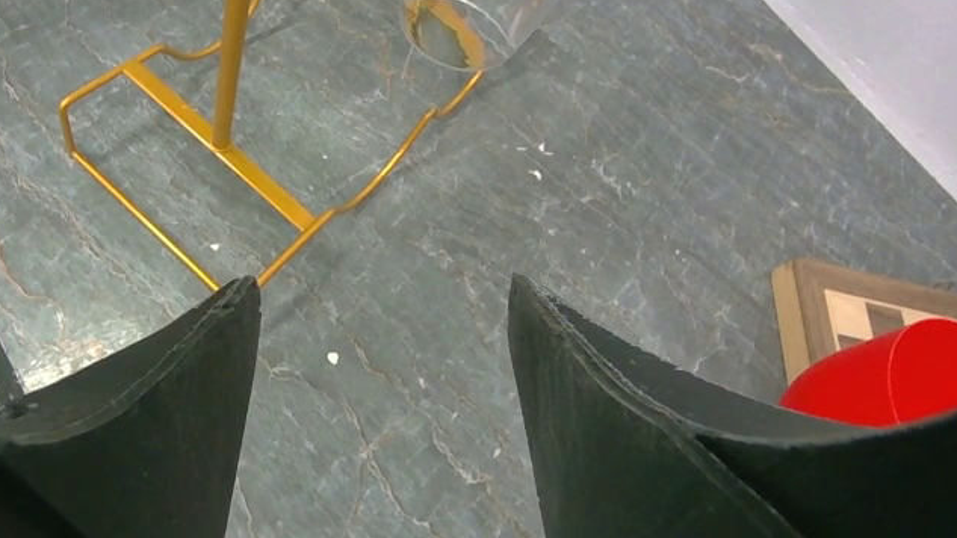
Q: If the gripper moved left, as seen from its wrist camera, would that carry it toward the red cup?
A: No
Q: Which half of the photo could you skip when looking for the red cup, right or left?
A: Left
